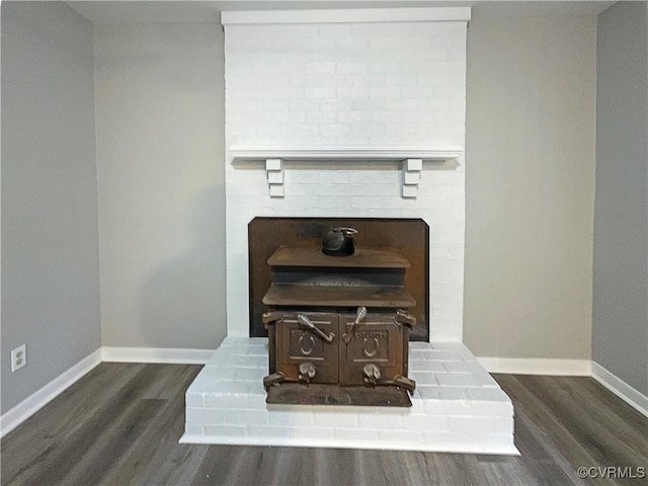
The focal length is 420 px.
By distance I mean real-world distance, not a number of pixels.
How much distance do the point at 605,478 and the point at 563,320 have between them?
1.24 metres

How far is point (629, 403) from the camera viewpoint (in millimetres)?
2434

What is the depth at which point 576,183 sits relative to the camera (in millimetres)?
2791

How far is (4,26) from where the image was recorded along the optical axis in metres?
2.15

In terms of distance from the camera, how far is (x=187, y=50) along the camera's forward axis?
2857 mm

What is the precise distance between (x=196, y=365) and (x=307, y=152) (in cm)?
169

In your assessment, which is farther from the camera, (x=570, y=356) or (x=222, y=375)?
(x=570, y=356)

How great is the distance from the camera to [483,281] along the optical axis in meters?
2.89

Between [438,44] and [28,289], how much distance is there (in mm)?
2860

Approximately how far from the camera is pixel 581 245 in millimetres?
2814

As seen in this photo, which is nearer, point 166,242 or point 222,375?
point 222,375

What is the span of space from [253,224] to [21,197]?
129 cm

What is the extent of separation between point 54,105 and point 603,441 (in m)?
3.54

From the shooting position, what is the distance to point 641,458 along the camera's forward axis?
6.36ft

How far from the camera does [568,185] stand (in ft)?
9.18

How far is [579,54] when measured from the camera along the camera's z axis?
9.01 feet

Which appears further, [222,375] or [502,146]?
[502,146]

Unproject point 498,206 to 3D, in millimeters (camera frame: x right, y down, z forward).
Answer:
(1190, -252, 2844)

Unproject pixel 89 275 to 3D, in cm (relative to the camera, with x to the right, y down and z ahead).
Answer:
(-162, 23, 289)

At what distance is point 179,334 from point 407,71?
240 centimetres

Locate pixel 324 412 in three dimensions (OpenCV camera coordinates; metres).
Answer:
(0.00, 0.84, 2.07)
